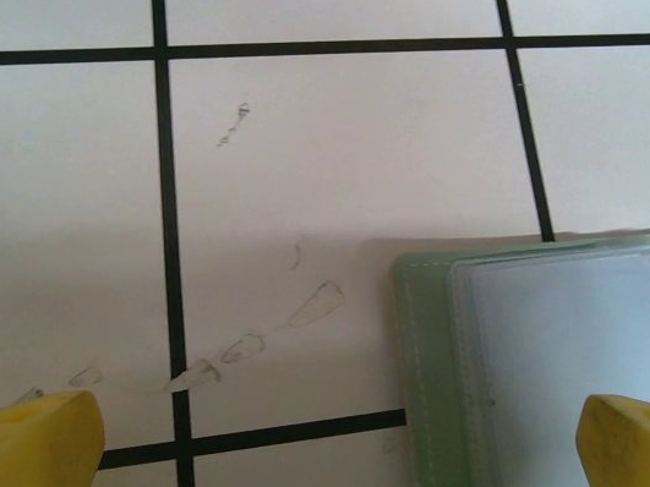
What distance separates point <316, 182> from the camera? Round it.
about 13 centimetres
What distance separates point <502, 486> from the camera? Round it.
about 11 centimetres
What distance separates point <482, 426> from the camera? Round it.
about 12 centimetres
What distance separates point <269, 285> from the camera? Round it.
about 12 centimetres
